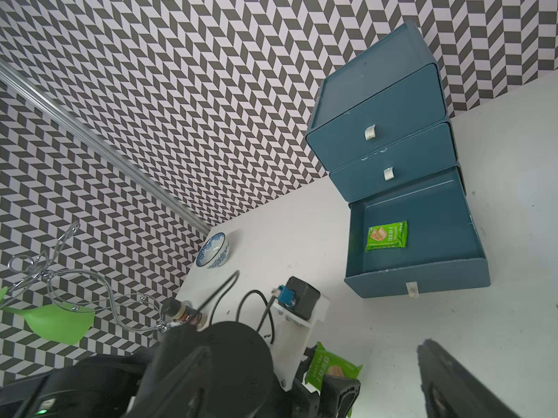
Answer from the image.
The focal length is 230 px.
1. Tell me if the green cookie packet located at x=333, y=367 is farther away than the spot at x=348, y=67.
no
